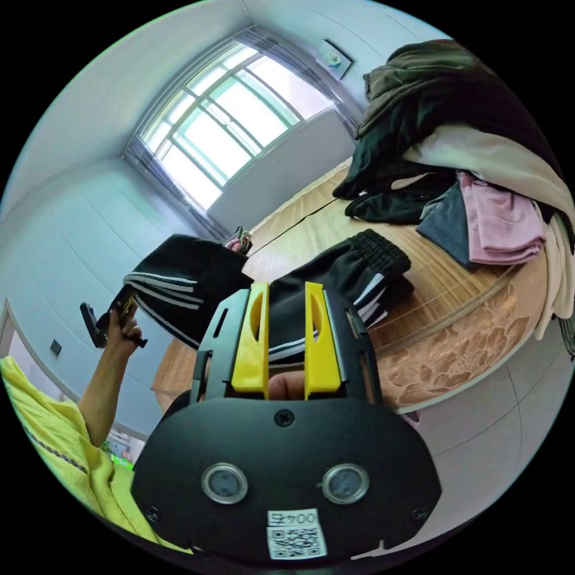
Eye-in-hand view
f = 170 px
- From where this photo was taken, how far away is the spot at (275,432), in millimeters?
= 41
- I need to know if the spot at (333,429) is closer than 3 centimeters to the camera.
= No.
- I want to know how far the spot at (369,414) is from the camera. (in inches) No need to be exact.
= 2
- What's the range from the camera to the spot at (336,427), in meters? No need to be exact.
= 0.04
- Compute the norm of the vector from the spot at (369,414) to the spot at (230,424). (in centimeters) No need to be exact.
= 5
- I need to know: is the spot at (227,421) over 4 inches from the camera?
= No.
